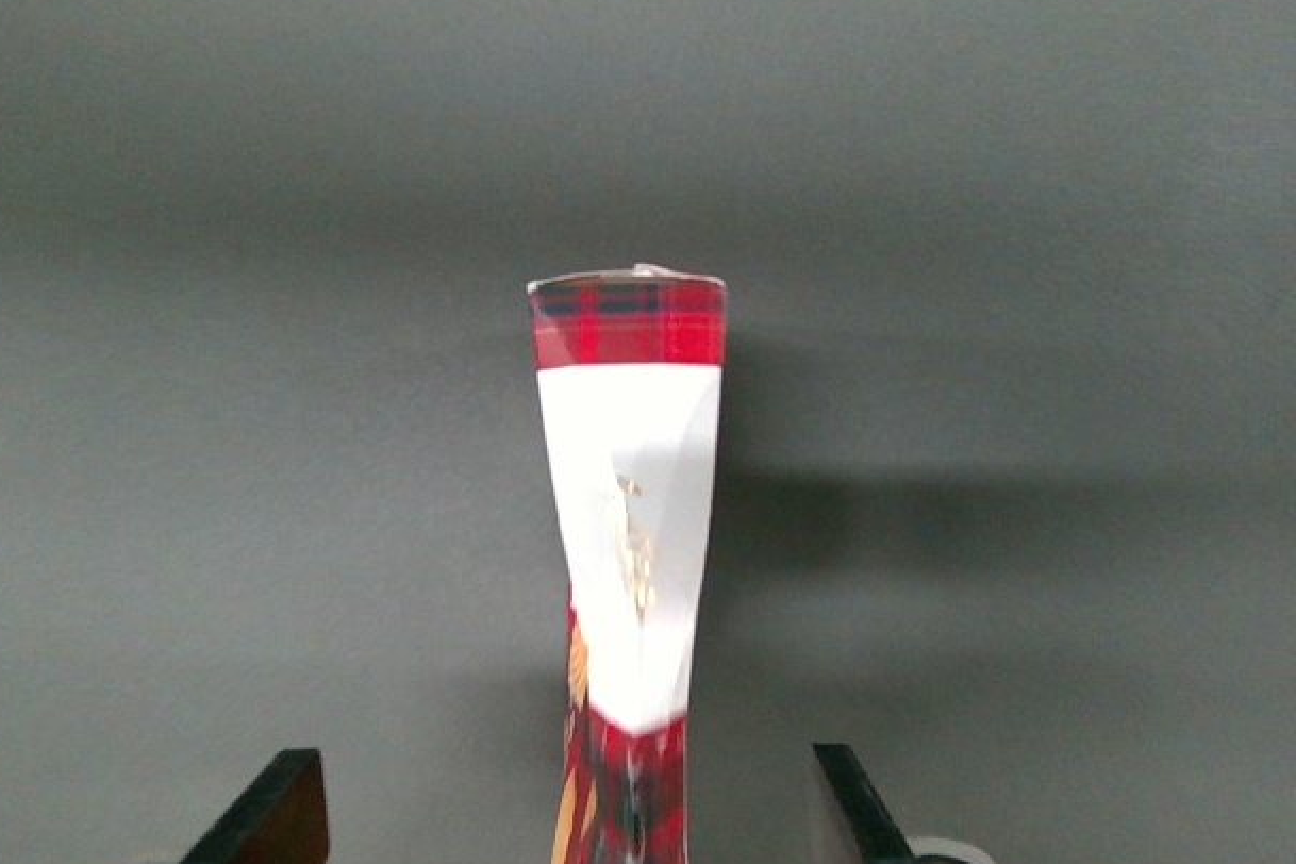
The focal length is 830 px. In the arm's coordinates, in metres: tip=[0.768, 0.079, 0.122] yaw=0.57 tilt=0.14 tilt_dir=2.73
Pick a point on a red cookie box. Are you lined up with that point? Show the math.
Red cookie box: pixel (626, 607)
Where the gripper would land: (574, 717)
Error right in the image: about 0.013 m
Error up in the image: about 0.028 m
Image right, in the arm's axes = (cos(yaw), sin(yaw)) = (cos(0.57), sin(0.57)) = (0.842, 0.540)
Image up, in the arm's axes = (-sin(yaw), cos(yaw)) = (-0.540, 0.842)
Move = error right * image right + error up * image up = 0.013 * (0.842, 0.540) + 0.028 * (-0.540, 0.842) = (-0.004, 0.031) m
Target = tip + move = (0.768, 0.079) + (-0.004, 0.031) = (0.764, 0.110) m
Distance to move = sqrt((-0.004)^2 + 0.031^2) = 0.031 m
Lined up (within 0.02 m)? 0.031 >= 0.02, so no
